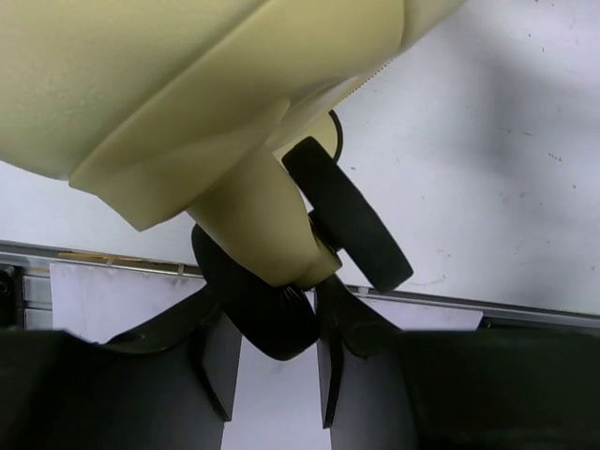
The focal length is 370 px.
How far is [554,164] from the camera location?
31.5 cm

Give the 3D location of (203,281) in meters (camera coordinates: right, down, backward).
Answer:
(-0.073, 0.043, -0.300)

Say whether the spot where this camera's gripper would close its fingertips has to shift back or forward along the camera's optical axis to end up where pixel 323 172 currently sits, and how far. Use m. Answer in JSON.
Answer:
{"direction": "back", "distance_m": 0.046}

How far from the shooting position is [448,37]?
0.267 meters

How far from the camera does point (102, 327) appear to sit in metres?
0.301

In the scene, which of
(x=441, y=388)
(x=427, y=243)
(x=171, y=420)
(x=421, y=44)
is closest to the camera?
(x=441, y=388)

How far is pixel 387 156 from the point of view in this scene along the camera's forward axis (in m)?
0.291

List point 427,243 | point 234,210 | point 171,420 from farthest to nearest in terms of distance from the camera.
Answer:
1. point 427,243
2. point 234,210
3. point 171,420

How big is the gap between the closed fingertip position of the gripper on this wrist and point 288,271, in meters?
0.047

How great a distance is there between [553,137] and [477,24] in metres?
0.118

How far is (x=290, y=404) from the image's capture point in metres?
0.358

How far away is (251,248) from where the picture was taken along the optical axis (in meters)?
0.096

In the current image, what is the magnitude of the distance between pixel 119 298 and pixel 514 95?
0.354 meters

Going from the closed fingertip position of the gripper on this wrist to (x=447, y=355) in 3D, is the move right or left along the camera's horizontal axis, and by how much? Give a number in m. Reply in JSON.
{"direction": "right", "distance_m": 0.019}

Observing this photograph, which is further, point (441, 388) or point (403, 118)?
point (403, 118)

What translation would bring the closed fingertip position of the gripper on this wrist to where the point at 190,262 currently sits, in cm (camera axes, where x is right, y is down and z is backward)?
(-7.6, 1.1, -14.6)

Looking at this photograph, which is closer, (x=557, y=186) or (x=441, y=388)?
(x=441, y=388)

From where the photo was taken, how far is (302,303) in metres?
0.111

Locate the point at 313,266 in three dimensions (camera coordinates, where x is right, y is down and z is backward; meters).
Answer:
(0.006, 0.011, -0.108)

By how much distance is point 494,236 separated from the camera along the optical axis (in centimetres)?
33.2

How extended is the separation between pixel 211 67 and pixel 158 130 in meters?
0.015

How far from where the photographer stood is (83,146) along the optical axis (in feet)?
0.205

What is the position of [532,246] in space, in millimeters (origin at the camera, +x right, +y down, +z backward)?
(224, 16, -341)

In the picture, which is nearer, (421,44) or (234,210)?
(234,210)

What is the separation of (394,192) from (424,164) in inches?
1.29

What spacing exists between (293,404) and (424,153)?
0.862 feet

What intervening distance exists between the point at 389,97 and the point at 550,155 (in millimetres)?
157
